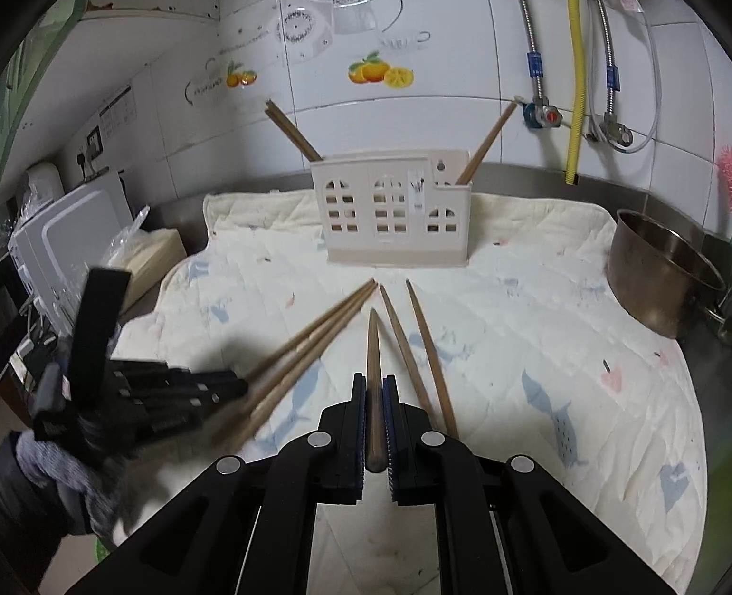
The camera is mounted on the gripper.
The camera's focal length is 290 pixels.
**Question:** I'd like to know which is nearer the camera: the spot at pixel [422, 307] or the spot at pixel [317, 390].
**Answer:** the spot at pixel [317, 390]

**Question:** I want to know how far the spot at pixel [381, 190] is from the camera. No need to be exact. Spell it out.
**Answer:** thirty-two centimetres

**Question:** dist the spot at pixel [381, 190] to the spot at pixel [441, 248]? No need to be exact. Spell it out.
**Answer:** ten centimetres

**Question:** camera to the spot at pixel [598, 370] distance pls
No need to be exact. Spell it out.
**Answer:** twenty centimetres

